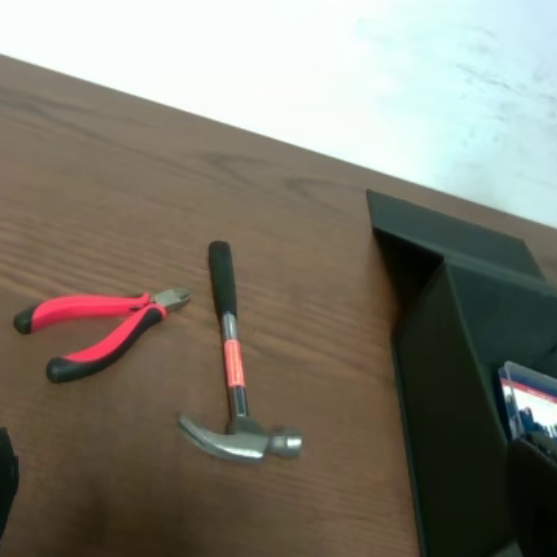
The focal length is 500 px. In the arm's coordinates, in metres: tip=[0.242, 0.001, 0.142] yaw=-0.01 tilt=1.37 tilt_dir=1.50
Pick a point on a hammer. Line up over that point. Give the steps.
Hammer: pixel (243, 446)
Spot straight below the gripper: below the image
Error right in the image ≈ 0.035 m
Error up in the image ≈ 0.099 m
Image right, in the arm's axes = (cos(yaw), sin(yaw)) = (cos(-0.01), sin(-0.01)) = (1.000, -0.010)
Image up, in the arm's axes = (-sin(yaw), cos(yaw)) = (0.010, 1.000)
Move = error right × image right + error up × image up = 0.035 × (1.000, -0.010) + 0.099 × (0.010, 1.000) = (0.036, 0.099) m
Goal = tip + move = (0.242, 0.001) + (0.036, 0.099) = (0.278, 0.100) m
Length of the move = √(0.036² + 0.099²) = 0.105 m
Lined up to begin with (within 0.02 m)? 0.105 ≥ 0.02, so no
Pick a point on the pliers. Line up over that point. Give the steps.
Pliers: pixel (67, 308)
Spot straight below the gripper: below the image
Error right in the image ≈ -0.077 m
Error up in the image ≈ 0.169 m
Image right, in the arm's axes = (cos(yaw), sin(yaw)) = (cos(-0.01), sin(-0.01)) = (1.000, -0.010)
Image up, in the arm's axes = (-sin(yaw), cos(yaw)) = (0.010, 1.000)
Move = error right × image right + error up × image up = -0.077 × (1.000, -0.010) + 0.169 × (0.010, 1.000) = (-0.075, 0.170) m
Goal = tip + move = (0.242, 0.001) + (-0.075, 0.170) = (0.167, 0.171) m
Length of the move = √((-0.075)² + 0.170²) = 0.186 m
Lined up to begin with (within 0.02 m)? 0.186 ≥ 0.02, so no
